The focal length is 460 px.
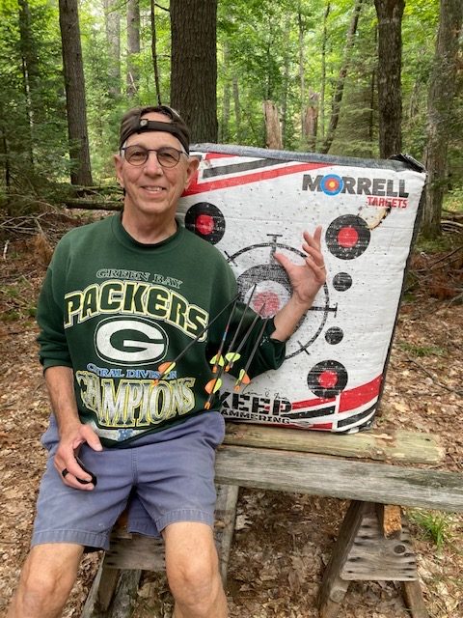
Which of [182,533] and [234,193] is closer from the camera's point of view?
[182,533]

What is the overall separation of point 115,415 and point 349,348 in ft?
3.19

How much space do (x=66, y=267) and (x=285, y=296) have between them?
862 millimetres

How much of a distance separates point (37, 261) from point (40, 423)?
8.82 ft

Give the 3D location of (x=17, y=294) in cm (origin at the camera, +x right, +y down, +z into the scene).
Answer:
(-211, -15, 456)

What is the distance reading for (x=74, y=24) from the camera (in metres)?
7.73

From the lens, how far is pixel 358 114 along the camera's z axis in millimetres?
9383

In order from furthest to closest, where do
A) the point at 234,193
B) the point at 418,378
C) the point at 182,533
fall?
1. the point at 418,378
2. the point at 234,193
3. the point at 182,533

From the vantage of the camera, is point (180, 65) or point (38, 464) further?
point (180, 65)

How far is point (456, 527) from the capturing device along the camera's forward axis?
7.94 ft

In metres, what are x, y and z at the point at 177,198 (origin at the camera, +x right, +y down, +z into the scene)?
(-0.20, -0.41, 1.73)

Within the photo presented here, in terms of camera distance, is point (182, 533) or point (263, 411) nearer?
point (182, 533)

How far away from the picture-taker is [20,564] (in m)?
2.11

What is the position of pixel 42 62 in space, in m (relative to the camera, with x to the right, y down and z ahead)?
(-2.68, -3.51, 6.57)

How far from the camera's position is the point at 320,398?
6.53 ft

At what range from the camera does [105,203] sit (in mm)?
6824

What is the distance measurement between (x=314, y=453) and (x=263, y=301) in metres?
0.67

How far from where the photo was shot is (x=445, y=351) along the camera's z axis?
3906mm

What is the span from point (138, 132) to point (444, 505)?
5.69 feet

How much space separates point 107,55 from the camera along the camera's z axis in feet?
49.3

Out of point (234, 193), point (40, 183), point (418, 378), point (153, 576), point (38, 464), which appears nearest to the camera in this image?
point (234, 193)

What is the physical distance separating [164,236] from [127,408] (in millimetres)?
651

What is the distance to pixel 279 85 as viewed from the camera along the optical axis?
12.0m
